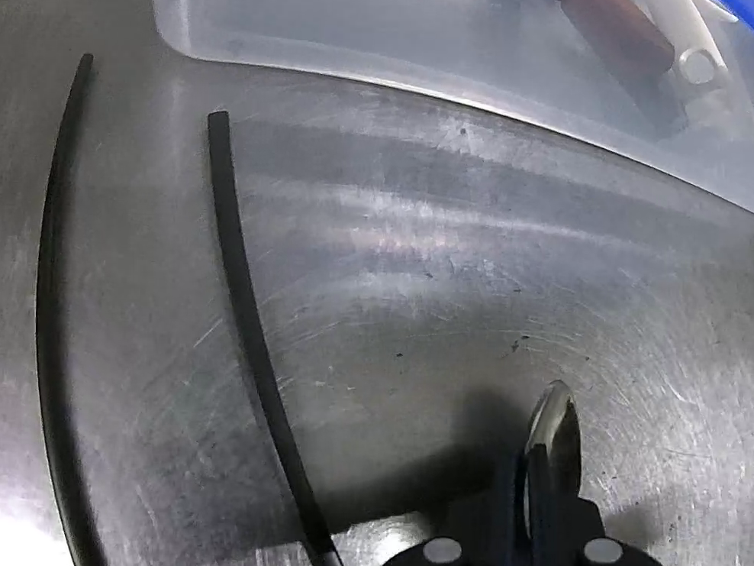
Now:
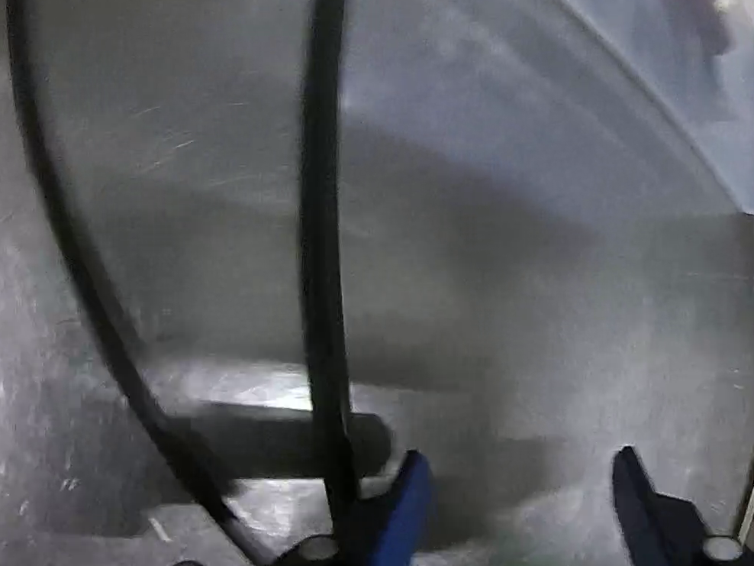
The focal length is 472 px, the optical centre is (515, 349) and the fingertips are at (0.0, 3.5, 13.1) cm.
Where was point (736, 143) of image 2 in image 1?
[739, 158]
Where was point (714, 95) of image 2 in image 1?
[682, 121]
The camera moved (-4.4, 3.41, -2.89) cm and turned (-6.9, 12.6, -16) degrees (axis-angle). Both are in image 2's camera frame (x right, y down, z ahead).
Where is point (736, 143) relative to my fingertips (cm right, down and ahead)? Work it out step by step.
Same point in image 1: (739, 158)
Lens distortion: too large to triangulate
Estimated depth ≈ 25.5 cm
Right of the camera ≈ 14.0 cm
Down from the camera ≈ -13.0 cm
From the fingertips = (right, down, depth) - fingertips = (14.0, -13.0, 25.5) - (0.0, 3.5, 13.1) = (14.0, -16.5, 12.4) cm
Is that point where the fingertips would close? no
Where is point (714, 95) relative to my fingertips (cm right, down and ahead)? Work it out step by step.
Same point in image 1: (682, 121)
Lens distortion: too large to triangulate
Estimated depth ≈ 21.3 cm
Right of the camera ≈ 10.8 cm
Down from the camera ≈ -13.8 cm
From the fingertips = (right, down, depth) - fingertips = (10.8, -13.8, 21.3) - (0.0, 3.5, 13.1) = (10.8, -17.3, 8.2) cm
Is that point where the fingertips would close? no
